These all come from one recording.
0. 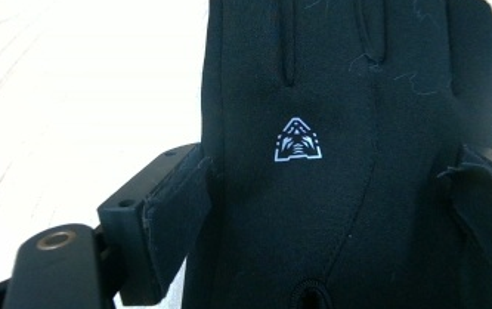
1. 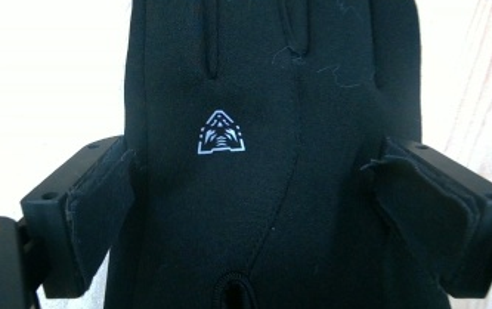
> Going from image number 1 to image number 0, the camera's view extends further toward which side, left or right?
left
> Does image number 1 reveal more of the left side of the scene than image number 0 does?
no
